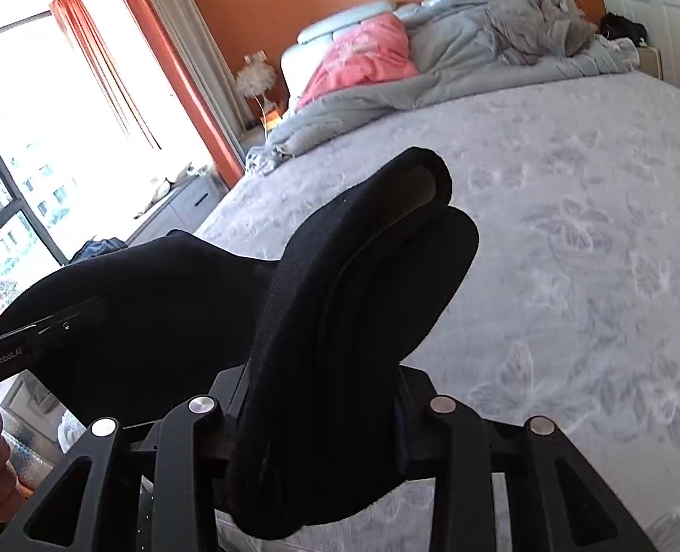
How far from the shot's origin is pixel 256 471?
67 mm

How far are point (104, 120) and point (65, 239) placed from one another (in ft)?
3.076

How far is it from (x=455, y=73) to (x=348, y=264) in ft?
4.518

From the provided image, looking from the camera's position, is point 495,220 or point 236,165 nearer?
point 495,220

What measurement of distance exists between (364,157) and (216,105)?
154.6cm

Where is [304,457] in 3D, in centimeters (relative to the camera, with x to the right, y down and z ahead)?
(-0.8, 4.6, 7.7)

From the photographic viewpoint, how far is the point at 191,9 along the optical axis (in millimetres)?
1691

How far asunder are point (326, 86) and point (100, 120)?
183.3 centimetres

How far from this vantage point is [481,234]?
48.7 cm

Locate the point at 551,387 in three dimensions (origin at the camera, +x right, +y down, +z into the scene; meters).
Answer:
(0.213, 0.115, 0.278)

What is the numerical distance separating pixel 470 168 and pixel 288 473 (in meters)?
0.696

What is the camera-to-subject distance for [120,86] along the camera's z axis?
181.1cm

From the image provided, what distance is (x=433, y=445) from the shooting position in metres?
0.069

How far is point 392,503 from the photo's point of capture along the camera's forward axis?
0.259 m

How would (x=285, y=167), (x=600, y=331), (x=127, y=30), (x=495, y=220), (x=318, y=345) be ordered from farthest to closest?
(x=127, y=30) → (x=285, y=167) → (x=495, y=220) → (x=600, y=331) → (x=318, y=345)

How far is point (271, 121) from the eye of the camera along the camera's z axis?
1925 millimetres

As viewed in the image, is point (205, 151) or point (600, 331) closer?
point (600, 331)

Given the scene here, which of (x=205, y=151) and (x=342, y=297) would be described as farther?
(x=205, y=151)

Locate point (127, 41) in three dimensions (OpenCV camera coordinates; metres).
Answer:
(-1.518, -1.669, 1.626)

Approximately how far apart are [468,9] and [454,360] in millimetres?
1677

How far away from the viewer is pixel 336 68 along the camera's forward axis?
4.191ft

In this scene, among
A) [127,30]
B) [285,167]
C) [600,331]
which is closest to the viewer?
[600,331]

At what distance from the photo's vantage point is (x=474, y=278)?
43.0cm
